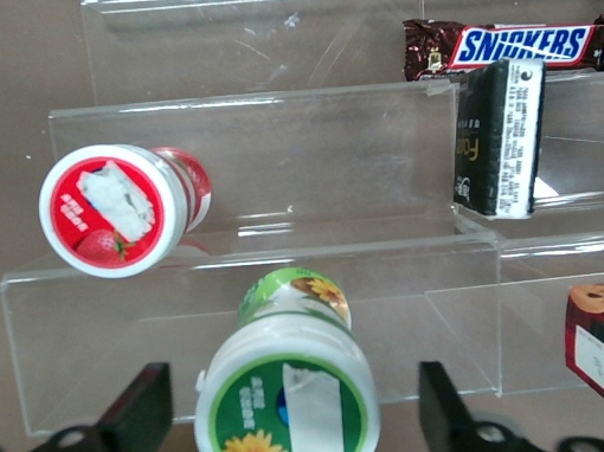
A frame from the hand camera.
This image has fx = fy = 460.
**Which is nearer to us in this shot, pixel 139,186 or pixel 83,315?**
Pixel 139,186

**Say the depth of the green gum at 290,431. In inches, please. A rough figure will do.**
5 inches

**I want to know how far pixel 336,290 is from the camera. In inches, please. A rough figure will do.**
8 inches

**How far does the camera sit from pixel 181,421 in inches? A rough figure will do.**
9 inches

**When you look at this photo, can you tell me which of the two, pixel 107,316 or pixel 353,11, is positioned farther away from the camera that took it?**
Pixel 353,11

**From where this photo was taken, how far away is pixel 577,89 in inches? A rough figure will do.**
12 inches

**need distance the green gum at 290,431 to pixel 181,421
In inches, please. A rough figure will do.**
5 inches

